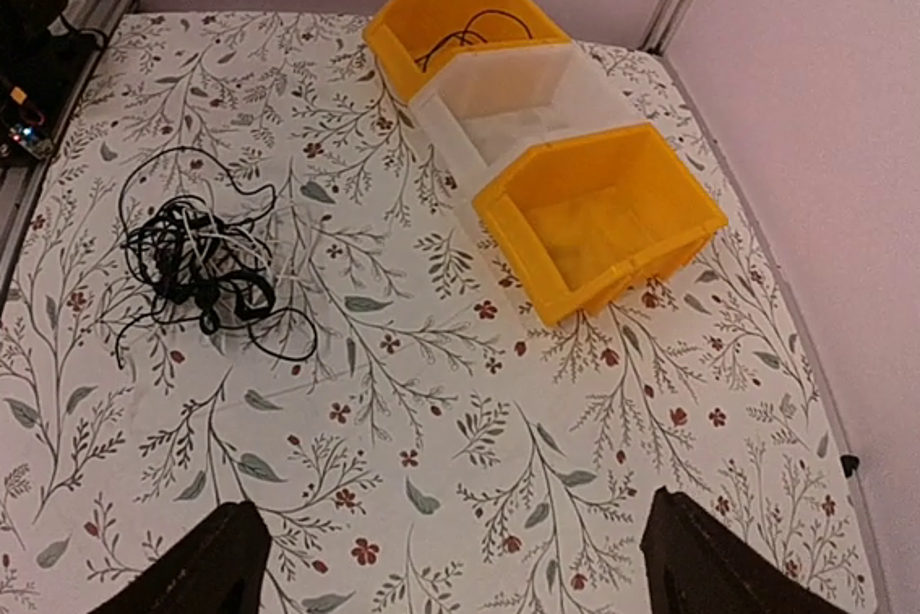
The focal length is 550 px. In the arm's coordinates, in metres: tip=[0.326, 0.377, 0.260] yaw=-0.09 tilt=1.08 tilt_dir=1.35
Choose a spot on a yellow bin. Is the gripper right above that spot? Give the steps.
Yellow bin: at (593, 215)
Spot straight below the gripper: (361, 576)
Gap right in the image ≈ 0.193 m
Gap up in the image ≈ 0.300 m
Image right, in the arm's axes = (cos(yaw), sin(yaw)) = (cos(-0.09), sin(-0.09)) = (0.996, -0.090)
Image up, in the arm's axes = (-sin(yaw), cos(yaw)) = (0.090, 0.996)
Move = gap right · image right + gap up · image up = 0.193 · (0.996, -0.090) + 0.300 · (0.090, 0.996) = (0.219, 0.281) m
New position = tip + move = (0.326, 0.377) + (0.219, 0.281) = (0.545, 0.658) m
Distance to move = √(0.219² + 0.281²) = 0.356 m
Lined up (within 0.02 m)? 0.356 ≥ 0.02, so no
